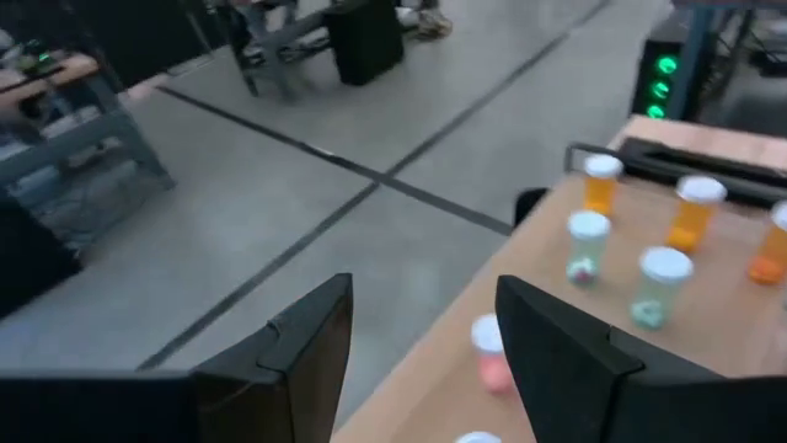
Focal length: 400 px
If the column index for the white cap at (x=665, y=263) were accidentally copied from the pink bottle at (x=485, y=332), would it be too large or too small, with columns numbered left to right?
too small
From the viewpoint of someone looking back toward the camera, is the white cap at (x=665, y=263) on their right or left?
left
